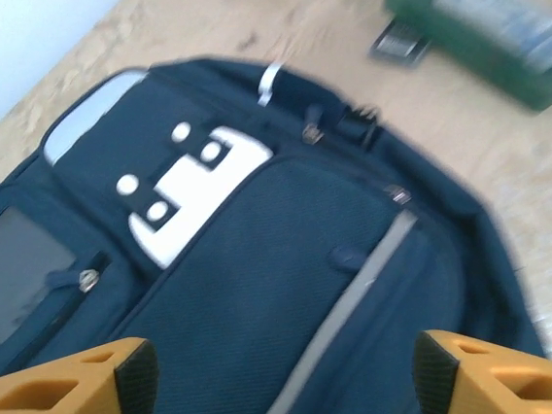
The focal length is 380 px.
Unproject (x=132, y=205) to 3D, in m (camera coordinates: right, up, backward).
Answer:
(-0.107, 0.001, -0.282)

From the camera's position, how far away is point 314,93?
0.321 m

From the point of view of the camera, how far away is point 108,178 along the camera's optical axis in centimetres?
29.8

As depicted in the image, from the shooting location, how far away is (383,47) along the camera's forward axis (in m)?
0.390

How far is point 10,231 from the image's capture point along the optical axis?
0.298 m

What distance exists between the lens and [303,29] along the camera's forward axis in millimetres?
445

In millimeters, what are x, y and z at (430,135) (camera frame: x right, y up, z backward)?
(136, 63, -333)

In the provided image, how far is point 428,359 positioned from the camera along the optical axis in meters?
0.085

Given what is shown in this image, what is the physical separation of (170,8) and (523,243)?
520mm

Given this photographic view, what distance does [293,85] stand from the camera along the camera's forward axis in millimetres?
330

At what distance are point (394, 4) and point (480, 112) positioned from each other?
149mm

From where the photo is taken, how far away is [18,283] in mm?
278

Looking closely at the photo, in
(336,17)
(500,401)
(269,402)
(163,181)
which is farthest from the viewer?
(336,17)

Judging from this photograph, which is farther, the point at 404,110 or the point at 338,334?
the point at 404,110

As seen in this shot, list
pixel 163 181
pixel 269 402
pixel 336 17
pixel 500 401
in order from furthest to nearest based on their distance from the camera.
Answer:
pixel 336 17 > pixel 163 181 > pixel 269 402 > pixel 500 401

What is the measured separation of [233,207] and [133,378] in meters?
0.173

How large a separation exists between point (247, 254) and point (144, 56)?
1.218 ft

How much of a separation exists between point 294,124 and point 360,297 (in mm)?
155

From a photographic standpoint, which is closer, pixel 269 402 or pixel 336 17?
pixel 269 402

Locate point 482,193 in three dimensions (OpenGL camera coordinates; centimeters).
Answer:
(16.3, 1.0, -29.7)

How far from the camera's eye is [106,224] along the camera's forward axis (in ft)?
0.929

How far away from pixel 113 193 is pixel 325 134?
0.556ft

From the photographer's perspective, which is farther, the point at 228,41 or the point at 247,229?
the point at 228,41
